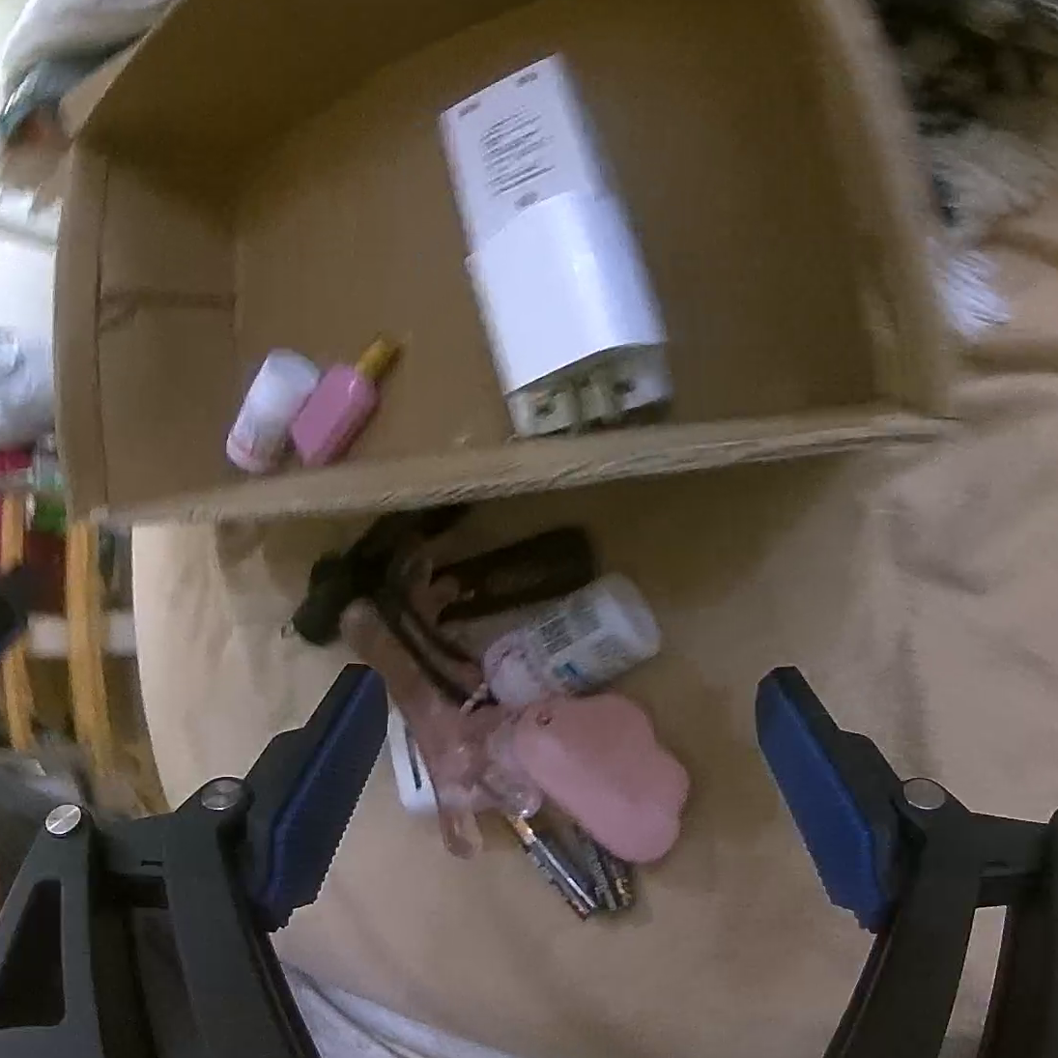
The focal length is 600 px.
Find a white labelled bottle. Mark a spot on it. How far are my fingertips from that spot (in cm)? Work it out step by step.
Where the fingertips would meet: at (577, 684), depth ≈ 12.9 cm
White labelled bottle: at (592, 634), depth ≈ 15.7 cm
Forward = object depth − fingertip depth = 15.7 − 12.9 = 2.8 cm
Right of the fingertips ≈ 0.4 cm
Down from the fingertips ≈ -0.6 cm
Straight-line distance = √(forward² + right² + down²) = √(2.8² + 0.4² + (-0.6)²) = 2.9 cm
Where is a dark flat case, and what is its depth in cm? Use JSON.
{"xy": [520, 571], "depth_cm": 18.6}
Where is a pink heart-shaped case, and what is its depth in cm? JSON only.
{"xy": [607, 779], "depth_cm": 14.9}
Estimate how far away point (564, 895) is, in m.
0.16
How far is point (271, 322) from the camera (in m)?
0.25
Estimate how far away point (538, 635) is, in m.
0.16
